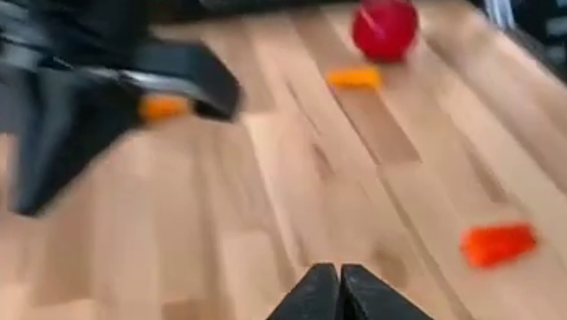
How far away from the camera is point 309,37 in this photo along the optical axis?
1.986 ft

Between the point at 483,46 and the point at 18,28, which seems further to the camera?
the point at 483,46

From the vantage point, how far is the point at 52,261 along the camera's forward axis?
36.1 centimetres

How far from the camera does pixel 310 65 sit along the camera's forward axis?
1.829 feet

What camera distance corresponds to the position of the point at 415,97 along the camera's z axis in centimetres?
50.6

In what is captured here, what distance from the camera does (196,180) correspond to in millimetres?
422

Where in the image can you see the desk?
[260,311]

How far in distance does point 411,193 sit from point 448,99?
0.142 m

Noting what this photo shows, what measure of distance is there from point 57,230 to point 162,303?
11.0cm

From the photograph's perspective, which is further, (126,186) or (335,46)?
(335,46)

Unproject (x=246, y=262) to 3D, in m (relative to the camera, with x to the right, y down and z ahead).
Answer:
(-0.025, 0.070, 0.354)

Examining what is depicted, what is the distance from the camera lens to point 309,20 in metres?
0.637

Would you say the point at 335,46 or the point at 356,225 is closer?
the point at 356,225

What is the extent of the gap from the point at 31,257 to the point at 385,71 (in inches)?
14.55

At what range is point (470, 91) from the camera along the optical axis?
510 millimetres

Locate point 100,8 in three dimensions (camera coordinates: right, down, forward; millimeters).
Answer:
(-91, -75, 268)

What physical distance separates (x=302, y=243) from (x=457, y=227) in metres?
0.113

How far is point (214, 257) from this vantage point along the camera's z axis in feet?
1.179
